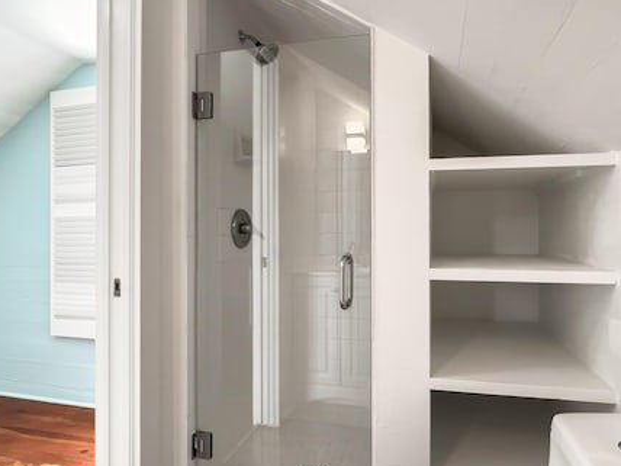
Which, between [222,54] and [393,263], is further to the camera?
[222,54]

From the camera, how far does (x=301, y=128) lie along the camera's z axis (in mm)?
1535

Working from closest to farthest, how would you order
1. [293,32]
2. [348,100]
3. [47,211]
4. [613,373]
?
[613,373]
[348,100]
[293,32]
[47,211]

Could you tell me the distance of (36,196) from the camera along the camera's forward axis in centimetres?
298

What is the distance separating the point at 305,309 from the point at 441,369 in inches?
20.2

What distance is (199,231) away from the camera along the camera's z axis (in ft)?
5.00

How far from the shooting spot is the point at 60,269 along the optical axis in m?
2.85

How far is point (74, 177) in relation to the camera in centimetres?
283

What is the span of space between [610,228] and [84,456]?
8.16 ft

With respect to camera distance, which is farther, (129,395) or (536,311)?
(536,311)

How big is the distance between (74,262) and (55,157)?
0.69 metres

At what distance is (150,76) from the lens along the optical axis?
138 centimetres

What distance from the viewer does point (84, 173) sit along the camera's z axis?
2.80m

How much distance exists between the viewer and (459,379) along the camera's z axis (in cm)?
118

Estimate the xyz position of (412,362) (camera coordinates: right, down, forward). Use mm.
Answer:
(303, 384, 1215)

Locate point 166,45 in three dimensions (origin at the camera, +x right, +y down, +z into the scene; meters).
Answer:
(-0.47, -0.61, 1.48)

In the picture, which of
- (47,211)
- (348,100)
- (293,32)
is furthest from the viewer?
(47,211)

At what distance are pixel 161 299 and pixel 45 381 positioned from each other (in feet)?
7.09

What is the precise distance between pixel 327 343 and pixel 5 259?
270 centimetres

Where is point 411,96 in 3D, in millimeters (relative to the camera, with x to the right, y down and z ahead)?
(295, -389, 1254)

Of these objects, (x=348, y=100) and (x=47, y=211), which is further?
(x=47, y=211)

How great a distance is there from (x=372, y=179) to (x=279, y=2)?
83cm

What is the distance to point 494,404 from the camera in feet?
5.81
